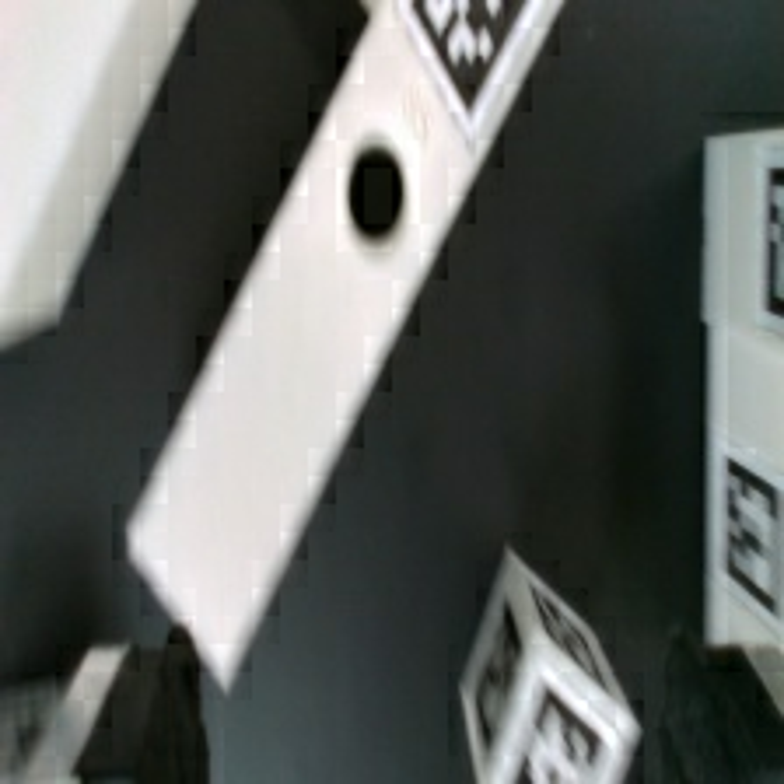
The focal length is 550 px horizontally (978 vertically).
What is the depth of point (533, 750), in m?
0.15
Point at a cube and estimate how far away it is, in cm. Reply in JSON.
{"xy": [554, 673], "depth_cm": 15.0}
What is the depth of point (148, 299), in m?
0.17
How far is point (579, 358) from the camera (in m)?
0.17
